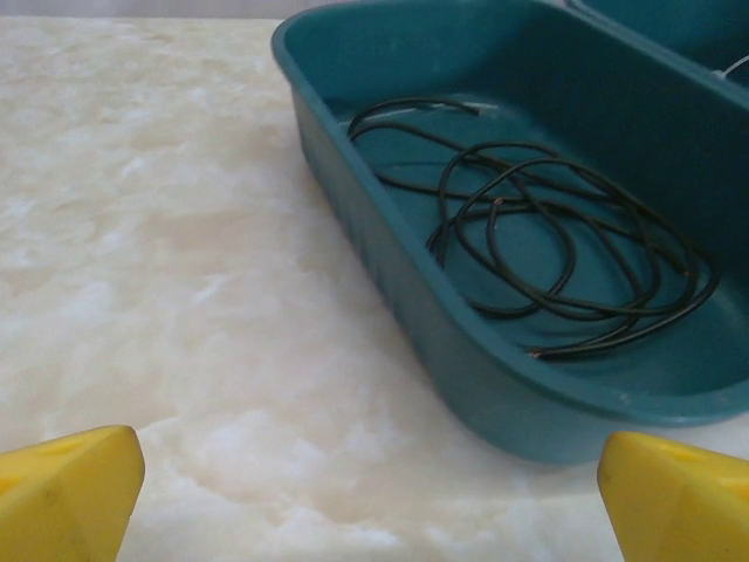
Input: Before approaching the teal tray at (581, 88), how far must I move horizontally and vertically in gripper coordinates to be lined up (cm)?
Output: right by 11.2 and up by 5.9
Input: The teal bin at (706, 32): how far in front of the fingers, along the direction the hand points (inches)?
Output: 11.8
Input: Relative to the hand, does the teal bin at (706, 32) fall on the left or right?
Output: right
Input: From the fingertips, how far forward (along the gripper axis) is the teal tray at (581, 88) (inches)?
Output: 7.8
